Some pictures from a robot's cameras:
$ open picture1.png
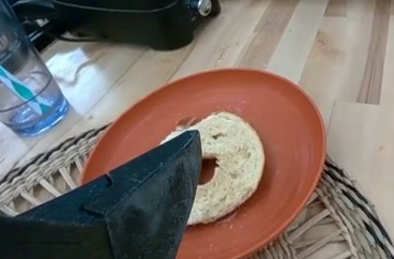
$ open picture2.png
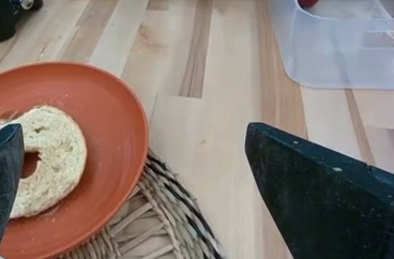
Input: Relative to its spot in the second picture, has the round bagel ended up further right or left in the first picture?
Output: Right
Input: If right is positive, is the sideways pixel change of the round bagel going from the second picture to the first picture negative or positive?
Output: Positive
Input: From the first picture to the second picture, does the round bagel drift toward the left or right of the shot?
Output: Left
